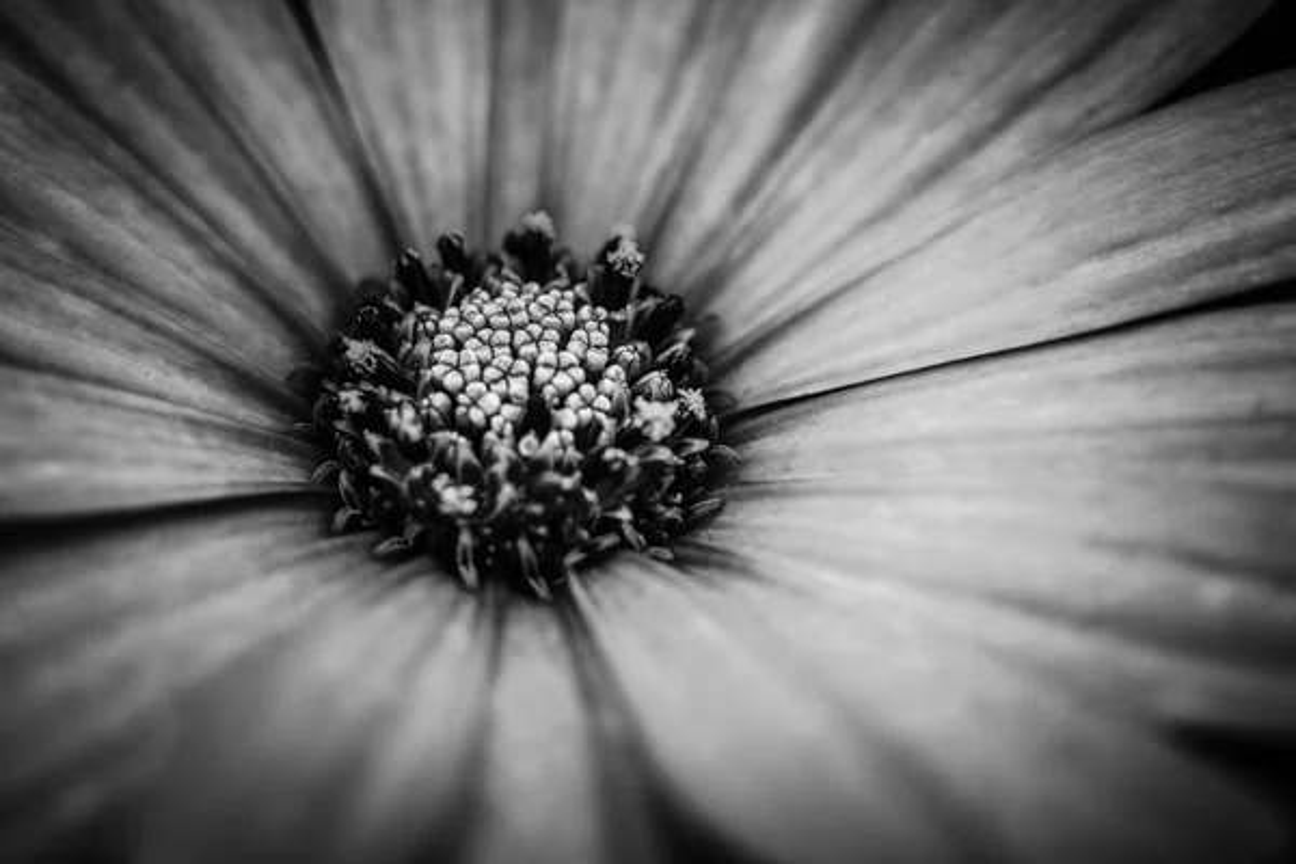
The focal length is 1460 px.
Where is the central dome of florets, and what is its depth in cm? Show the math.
Position in the image: (519, 409)
Opposite edges: (320, 396), (718, 426)
Apparent size = √((718 - 320)² + (426 - 396)²) = 399 px
Physical size ≈ 1.3 cm
Depth = focal length · physical size / apparent size = 1460 · 1.3 / 399 = 4.8 cm
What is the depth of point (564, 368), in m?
0.05
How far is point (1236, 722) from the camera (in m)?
0.04
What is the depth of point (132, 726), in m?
0.04
